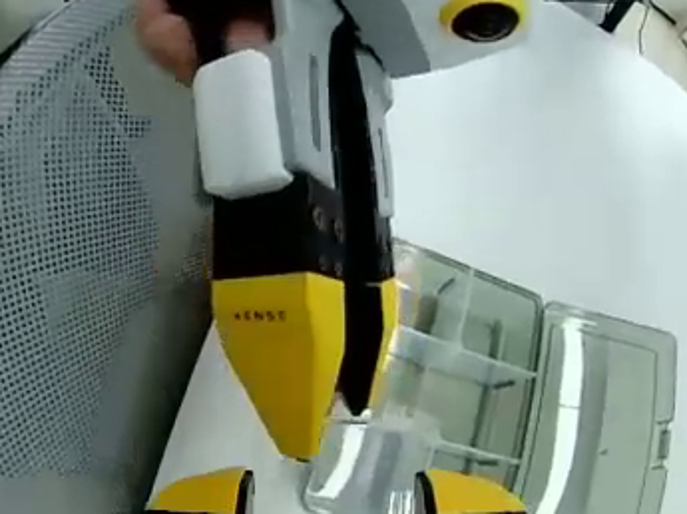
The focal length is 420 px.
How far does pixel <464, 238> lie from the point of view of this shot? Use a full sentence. Pixel <464, 238> has a depth from the camera of 0.319 m.
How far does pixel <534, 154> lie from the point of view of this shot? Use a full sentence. Pixel <534, 154> has a depth from the camera of 0.381 m.
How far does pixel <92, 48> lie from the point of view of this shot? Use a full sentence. Pixel <92, 48> has a depth from the camera of 0.172 m.
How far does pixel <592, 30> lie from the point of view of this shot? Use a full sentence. Pixel <592, 30> has a depth from the camera of 0.576 m.
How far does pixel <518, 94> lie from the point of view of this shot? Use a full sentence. Pixel <518, 94> has a depth from the camera of 0.418 m.
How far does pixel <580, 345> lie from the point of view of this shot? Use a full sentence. Pixel <580, 345> has a depth from the camera of 0.252 m.
